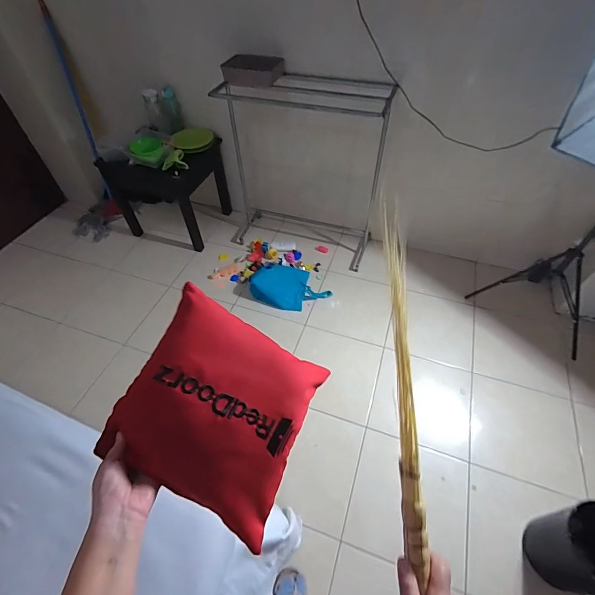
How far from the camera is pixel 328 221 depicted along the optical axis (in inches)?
83.76

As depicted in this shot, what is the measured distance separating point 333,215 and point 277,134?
56.6 cm

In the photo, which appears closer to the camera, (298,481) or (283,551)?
(283,551)

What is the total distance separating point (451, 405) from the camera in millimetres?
1453

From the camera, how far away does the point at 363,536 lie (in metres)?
1.117

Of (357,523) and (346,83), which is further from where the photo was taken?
(346,83)

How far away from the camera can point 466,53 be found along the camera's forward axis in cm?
133.8

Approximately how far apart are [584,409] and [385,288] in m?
0.955

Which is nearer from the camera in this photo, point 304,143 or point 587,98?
point 587,98

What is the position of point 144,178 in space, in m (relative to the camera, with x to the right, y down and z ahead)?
(-0.967, -0.751, 2.115)

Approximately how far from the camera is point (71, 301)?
6.236 ft

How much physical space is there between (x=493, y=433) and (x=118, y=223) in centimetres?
232.9

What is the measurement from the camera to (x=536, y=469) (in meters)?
1.275

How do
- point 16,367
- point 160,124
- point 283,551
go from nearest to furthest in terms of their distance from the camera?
point 283,551, point 16,367, point 160,124

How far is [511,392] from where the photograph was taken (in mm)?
1407

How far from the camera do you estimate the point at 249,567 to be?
710 mm

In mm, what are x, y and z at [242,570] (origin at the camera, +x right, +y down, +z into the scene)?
(-114, 563, 689)

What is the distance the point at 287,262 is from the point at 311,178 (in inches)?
21.61

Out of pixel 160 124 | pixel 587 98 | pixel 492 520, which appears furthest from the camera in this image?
pixel 160 124

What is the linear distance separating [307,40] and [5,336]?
1954 millimetres

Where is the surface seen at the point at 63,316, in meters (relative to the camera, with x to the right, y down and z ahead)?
(-1.284, 0.107, 1.831)

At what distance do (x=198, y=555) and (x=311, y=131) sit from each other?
1855 millimetres

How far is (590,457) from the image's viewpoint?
1247mm
